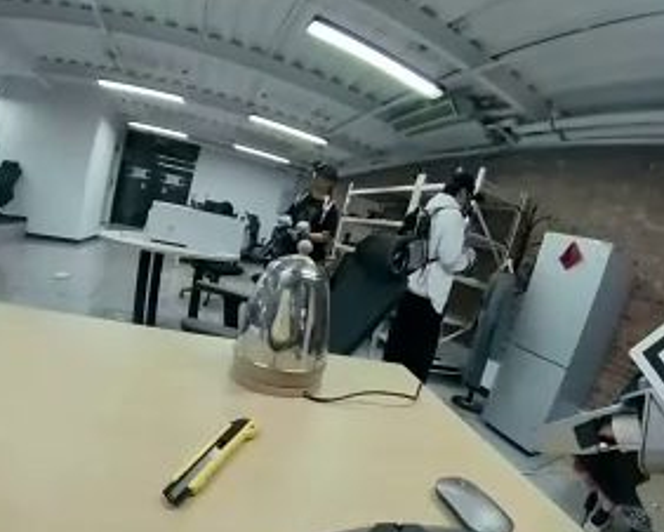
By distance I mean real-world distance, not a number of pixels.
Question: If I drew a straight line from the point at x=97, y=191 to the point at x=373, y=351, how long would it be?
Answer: around 5.54 m

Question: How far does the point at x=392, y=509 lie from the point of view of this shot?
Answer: around 0.30 m

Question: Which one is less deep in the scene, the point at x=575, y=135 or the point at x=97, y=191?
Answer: the point at x=575, y=135

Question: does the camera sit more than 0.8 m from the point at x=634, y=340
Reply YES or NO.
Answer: YES

